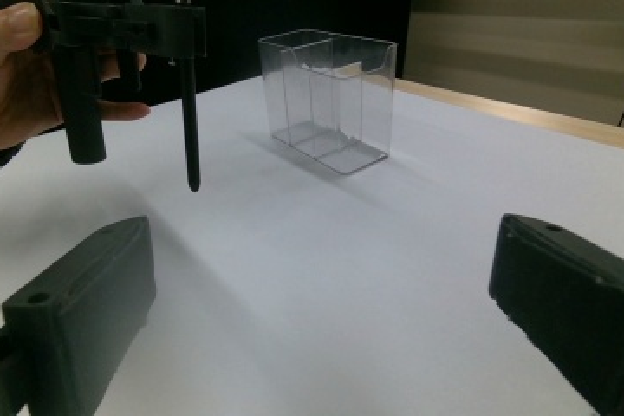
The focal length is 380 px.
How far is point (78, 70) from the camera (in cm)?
21.9
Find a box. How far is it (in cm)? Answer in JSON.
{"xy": [347, 61], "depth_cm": 34.5}
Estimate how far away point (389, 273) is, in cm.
22.8
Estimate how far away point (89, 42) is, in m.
0.196
